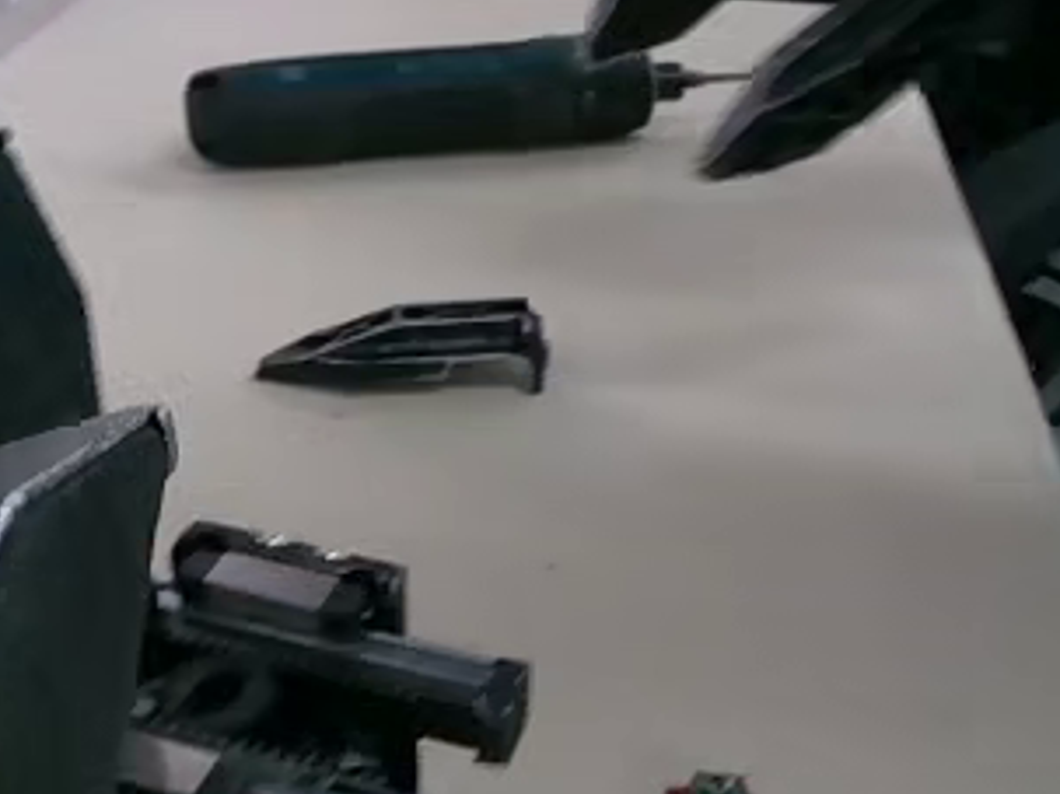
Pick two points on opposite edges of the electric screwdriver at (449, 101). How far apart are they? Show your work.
Actual span ≈ 3.8 cm
Opposite edges: (445, 50), (453, 151)
Apparent span = sqrt((453 - 445)^2 + (151 - 50)^2) = 101 px
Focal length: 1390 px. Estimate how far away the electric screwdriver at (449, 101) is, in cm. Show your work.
Distance from the camera = focal length * actual span / apparent span = 1390 * 3.8 / 101 = 52.3 cm
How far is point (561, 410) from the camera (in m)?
0.365
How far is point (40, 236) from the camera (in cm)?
17.6
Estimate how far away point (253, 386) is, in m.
0.370
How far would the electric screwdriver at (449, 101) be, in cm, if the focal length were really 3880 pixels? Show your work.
Distance from the camera = focal length * actual span / apparent span = 3880 * 3.8 / 101 = 146.0 cm
